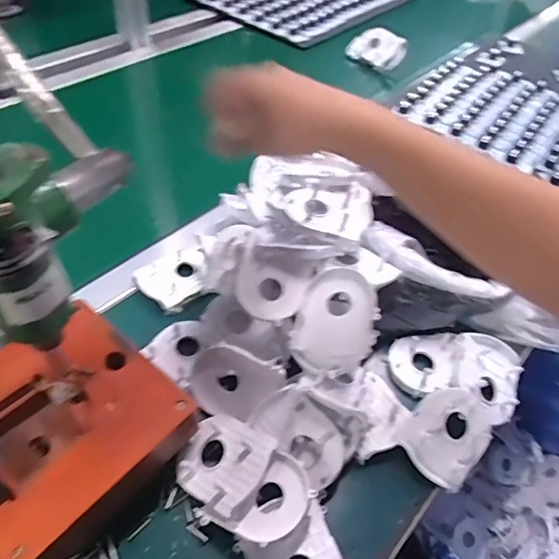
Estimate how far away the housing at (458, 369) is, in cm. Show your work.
Endpoints: (387, 353), (518, 401)
Real size ≈ 13.6 cm
Apparent size = sqrt((518 - 387)^2 + (401 - 353)^2) = 140 px
Focal length ≈ 480 px
Depth = focal length * real size / apparent size = 480 * 13.6 / 140 = 46.6 cm
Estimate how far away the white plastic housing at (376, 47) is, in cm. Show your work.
Endpoints: (354, 37), (403, 59)
Real size ≈ 10.3 cm
Apparent size = sqrt((403 - 354)^2 + (59 - 37)^2) = 54 px
Depth = focal length * real size / apparent size = 480 * 10.3 / 54 = 91.6 cm
